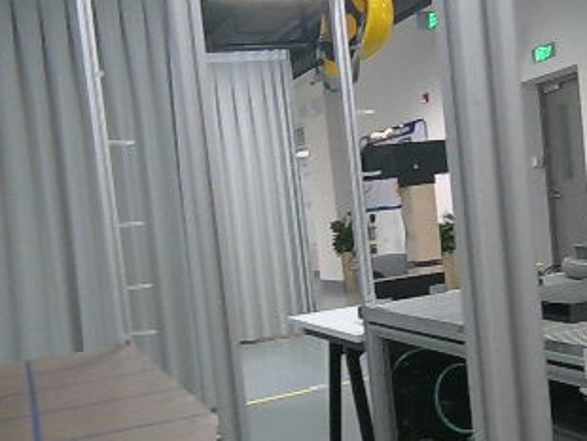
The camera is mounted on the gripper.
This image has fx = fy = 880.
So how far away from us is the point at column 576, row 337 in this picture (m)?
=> 1.48
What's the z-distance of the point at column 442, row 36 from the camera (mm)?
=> 433
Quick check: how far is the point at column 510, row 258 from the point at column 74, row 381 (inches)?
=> 57
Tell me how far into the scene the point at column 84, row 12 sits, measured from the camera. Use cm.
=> 217
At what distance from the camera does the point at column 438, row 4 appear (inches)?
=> 17
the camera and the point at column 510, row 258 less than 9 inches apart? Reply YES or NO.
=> NO
